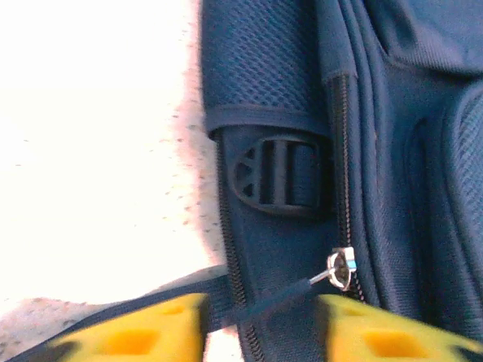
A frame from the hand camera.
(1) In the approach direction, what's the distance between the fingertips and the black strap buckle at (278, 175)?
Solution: 0.054m.
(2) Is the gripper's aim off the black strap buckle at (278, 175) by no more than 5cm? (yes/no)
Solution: Yes.
